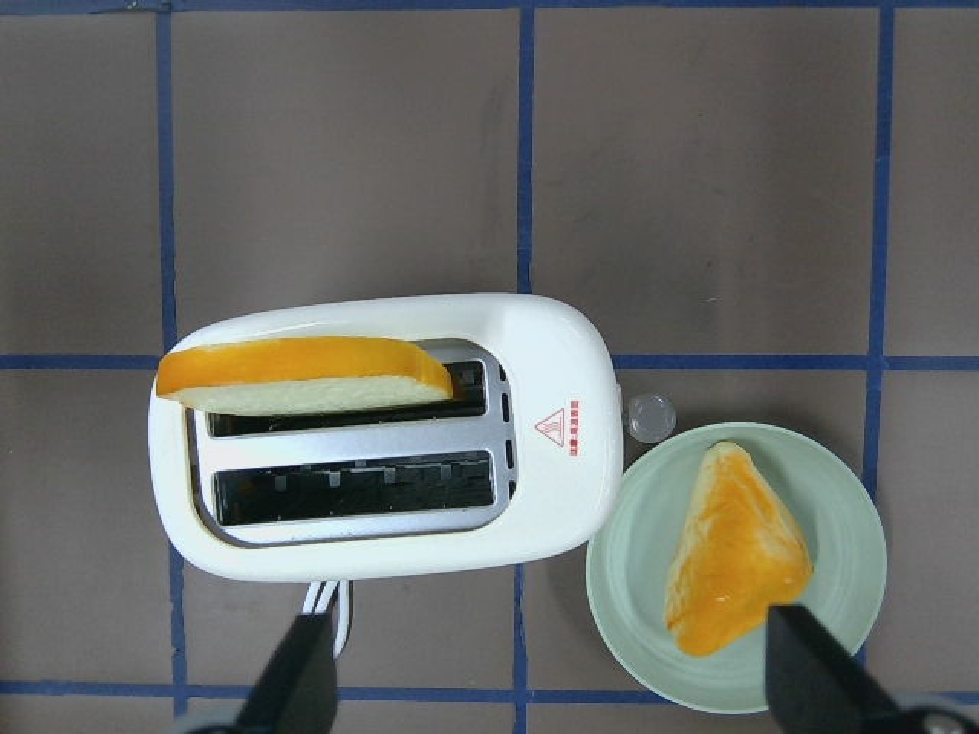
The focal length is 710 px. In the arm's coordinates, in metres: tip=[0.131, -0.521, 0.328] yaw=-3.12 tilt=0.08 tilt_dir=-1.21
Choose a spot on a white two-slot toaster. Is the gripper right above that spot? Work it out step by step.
White two-slot toaster: at (497, 474)
Where the gripper would land: (530, 487)
Error right in the picture ≈ -0.015 m
Error up in the picture ≈ 0.005 m
Picture right, in the arm's axes = (cos(yaw), sin(yaw)) = (cos(-3.12), sin(-3.12)) = (-1.000, -0.022)
Picture up, in the arm's axes = (-sin(yaw), cos(yaw)) = (0.022, -1.000)
Move = error right × picture right + error up × picture up = -0.015 × (-1.000, -0.022) + 0.005 × (0.022, -1.000) = (0.015, -0.005) m
Goal = tip + move = (0.131, -0.521) + (0.015, -0.005) = (0.146, -0.526) m
Length of the move = √(0.015² + (-0.005)²) = 0.016 m
Lined up (within 0.02 m)? 0.016 < 0.02, so yes
